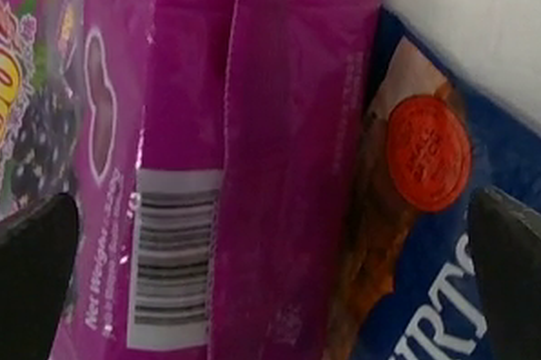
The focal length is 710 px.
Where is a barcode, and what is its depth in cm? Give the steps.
Pixel: (175, 199)
Edges: (133, 257), (209, 262)
Apparent size = √((209 - 133)² + (262 - 257)²) = 76 px
Actual size ≈ 1.8 cm
Depth = focal length · actual size / apparent size = 710 · 1.8 / 76 = 16.8 cm
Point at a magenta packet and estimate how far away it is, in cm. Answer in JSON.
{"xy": [175, 75], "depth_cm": 15.6}
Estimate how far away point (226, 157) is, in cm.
16.3
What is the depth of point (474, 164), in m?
0.175
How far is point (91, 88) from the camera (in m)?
0.187
